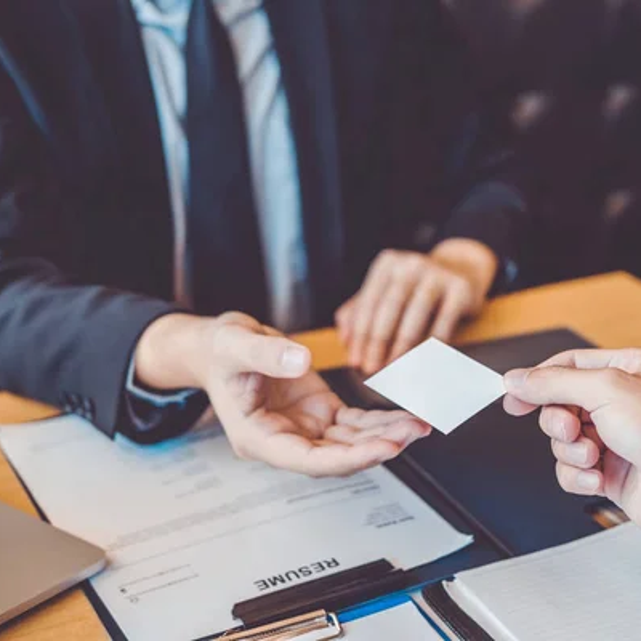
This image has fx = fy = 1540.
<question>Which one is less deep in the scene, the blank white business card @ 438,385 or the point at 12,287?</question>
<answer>blank white business card @ 438,385</answer>
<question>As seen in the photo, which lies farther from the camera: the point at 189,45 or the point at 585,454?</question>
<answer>point at 189,45</answer>
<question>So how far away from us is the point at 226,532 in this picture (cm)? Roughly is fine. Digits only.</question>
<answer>88</answer>
